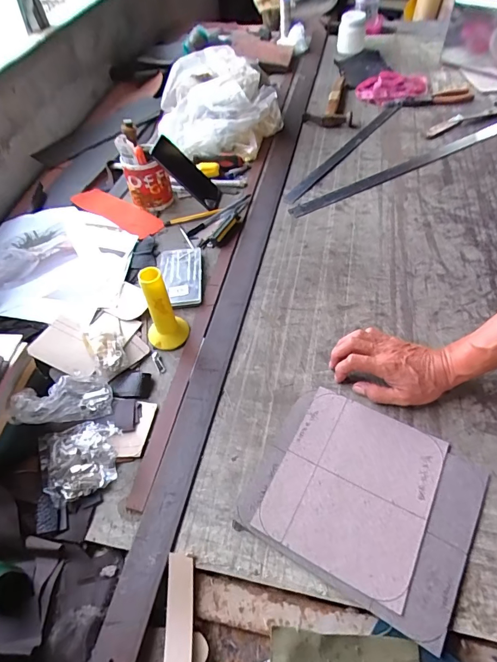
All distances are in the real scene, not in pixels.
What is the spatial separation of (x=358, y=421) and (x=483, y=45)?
1.337 meters

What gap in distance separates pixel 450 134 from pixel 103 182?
79.7cm

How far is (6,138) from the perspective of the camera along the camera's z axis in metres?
0.878

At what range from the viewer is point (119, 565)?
1.432ft

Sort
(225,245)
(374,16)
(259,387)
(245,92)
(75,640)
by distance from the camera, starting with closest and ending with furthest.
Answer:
(75,640) → (259,387) → (225,245) → (245,92) → (374,16)

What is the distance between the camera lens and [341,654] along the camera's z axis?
367 millimetres

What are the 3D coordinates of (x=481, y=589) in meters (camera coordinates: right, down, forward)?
(0.225, 0.251, 0.381)

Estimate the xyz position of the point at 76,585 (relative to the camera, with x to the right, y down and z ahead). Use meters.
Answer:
(-0.181, 0.269, 0.417)

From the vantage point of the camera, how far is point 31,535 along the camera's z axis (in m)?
0.438

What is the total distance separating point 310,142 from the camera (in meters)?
0.941

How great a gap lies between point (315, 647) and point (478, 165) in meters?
0.886

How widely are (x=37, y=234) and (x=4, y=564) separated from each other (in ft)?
1.806

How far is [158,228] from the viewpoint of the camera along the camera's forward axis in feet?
2.465

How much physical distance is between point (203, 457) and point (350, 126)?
0.864m

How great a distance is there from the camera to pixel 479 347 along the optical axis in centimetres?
45.2

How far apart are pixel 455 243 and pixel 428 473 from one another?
0.422 meters

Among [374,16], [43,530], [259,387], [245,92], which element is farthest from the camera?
[374,16]

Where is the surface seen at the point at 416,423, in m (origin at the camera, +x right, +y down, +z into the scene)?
(0.207, 0.114, 0.486)

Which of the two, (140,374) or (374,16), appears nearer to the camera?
(140,374)

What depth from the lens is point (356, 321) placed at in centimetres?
59.1

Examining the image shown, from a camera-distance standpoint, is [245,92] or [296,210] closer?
[296,210]

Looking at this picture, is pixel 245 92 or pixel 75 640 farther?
pixel 245 92

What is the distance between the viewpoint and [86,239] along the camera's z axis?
2.348 feet
